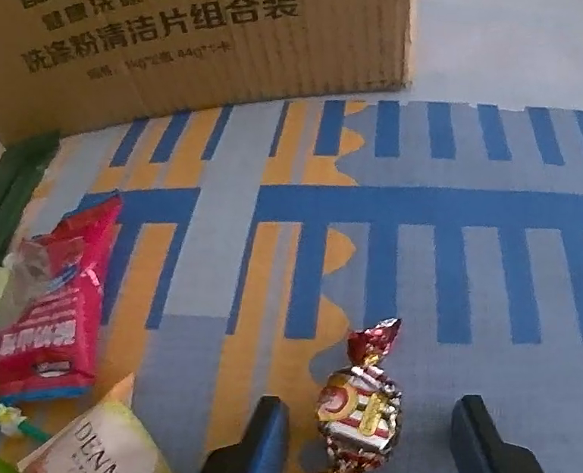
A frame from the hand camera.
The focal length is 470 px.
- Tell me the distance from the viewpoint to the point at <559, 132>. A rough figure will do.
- The camera is 7 in from the point at <559, 132>.
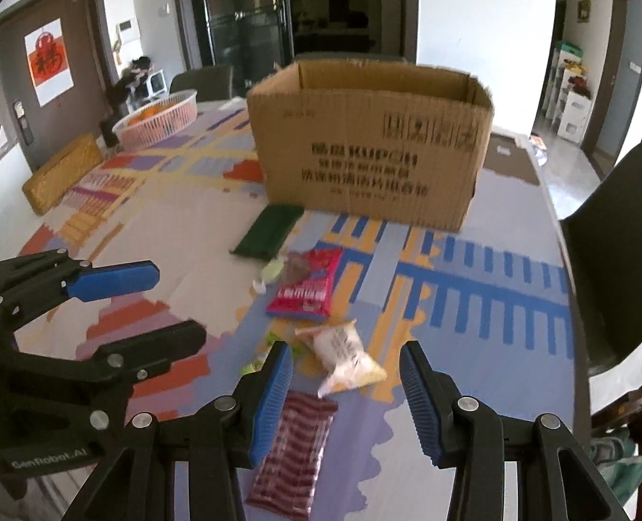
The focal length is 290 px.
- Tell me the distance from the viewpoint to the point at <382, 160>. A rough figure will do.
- The camera is 10 in from the point at <382, 160>.
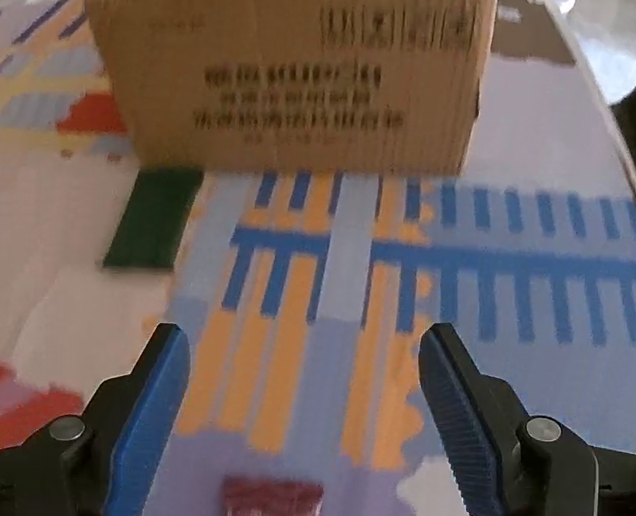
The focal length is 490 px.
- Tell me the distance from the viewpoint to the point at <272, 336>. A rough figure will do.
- The camera is 11 in from the point at <272, 336>.
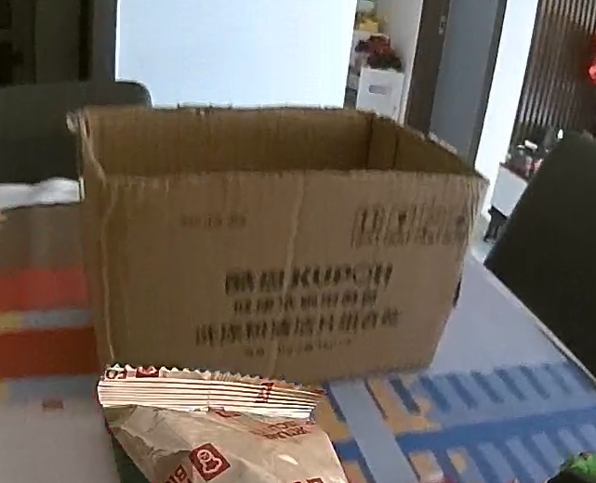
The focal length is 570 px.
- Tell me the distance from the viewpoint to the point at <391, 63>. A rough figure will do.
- The camera is 145 in from the point at <391, 63>.
